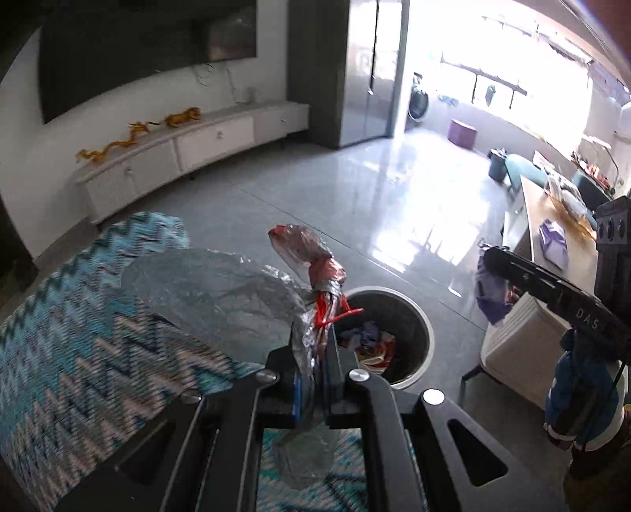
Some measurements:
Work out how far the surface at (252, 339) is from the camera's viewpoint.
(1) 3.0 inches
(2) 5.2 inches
(2) 5.2 inches
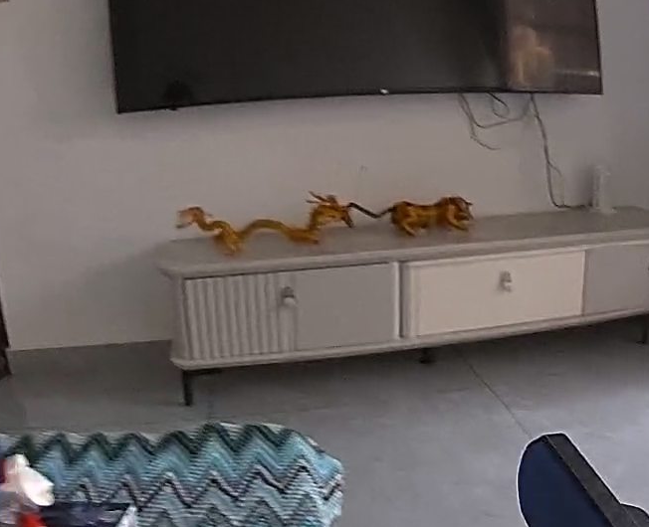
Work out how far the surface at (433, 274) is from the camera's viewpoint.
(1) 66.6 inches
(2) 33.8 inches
(1) 66.6 inches
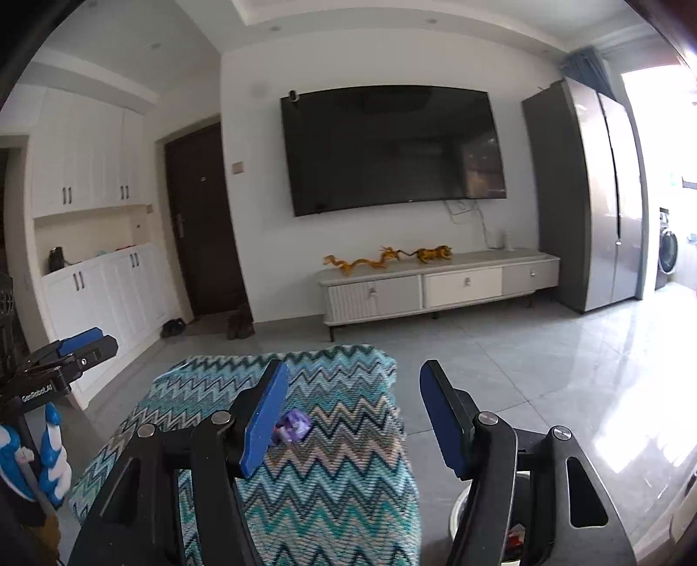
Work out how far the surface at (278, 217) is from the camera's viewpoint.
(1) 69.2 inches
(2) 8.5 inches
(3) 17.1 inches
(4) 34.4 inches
(1) 69.2 inches
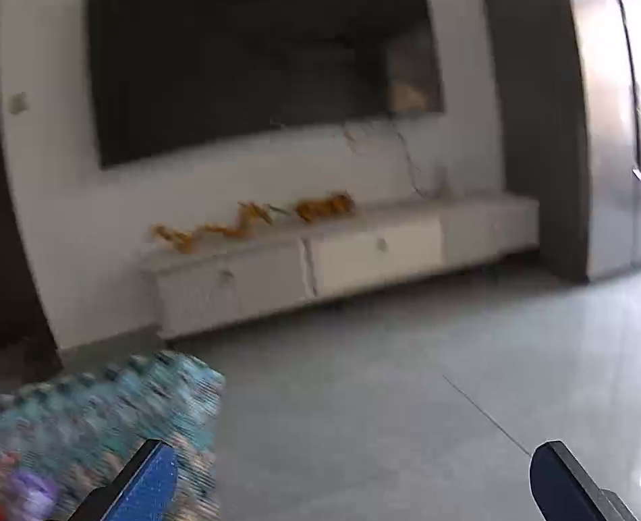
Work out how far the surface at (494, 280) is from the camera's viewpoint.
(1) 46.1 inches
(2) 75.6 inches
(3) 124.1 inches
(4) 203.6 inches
(2) 75.6 inches
